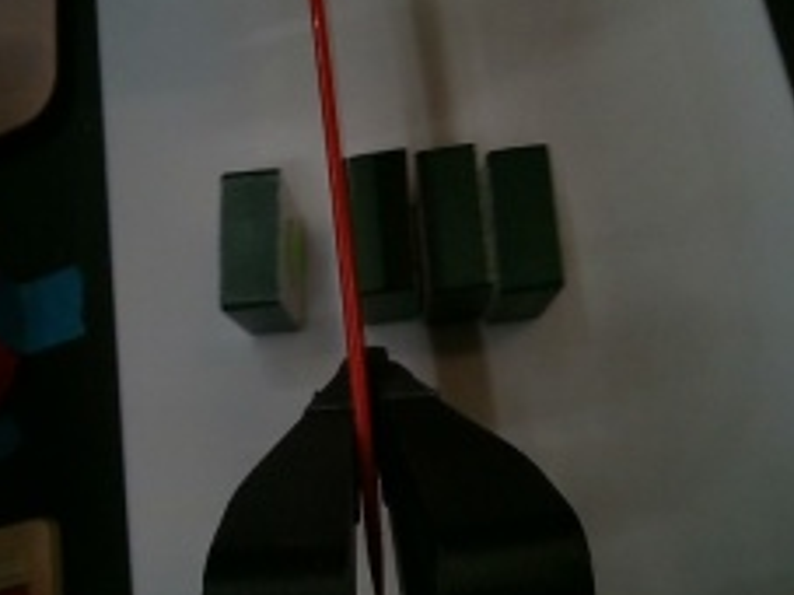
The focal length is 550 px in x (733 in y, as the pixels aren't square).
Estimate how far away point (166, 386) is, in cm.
20.8
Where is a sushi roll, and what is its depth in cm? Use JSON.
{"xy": [428, 239], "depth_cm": 16.7}
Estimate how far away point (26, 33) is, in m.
0.240
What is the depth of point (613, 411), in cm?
18.6
